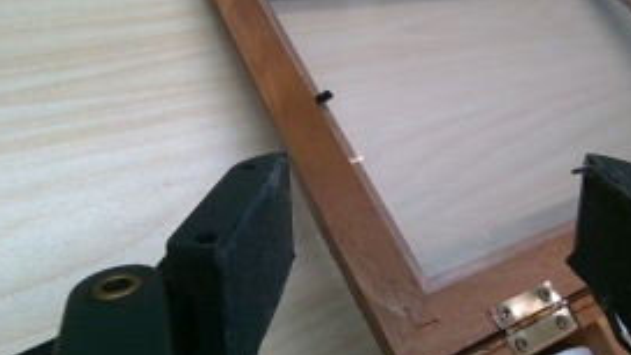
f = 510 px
In this image, which is closer: the wooden box at x=460, y=66 or the lid hinge at x=532, y=316?
lid hinge

Q: distance between the wooden box at x=460, y=66 and the lid hinge at x=532, y=316? Give it in inches. Digits only.
5.8

how wide would u say the lid hinge at x=532, y=316 is
Give it in inches. Digits only.
0.6

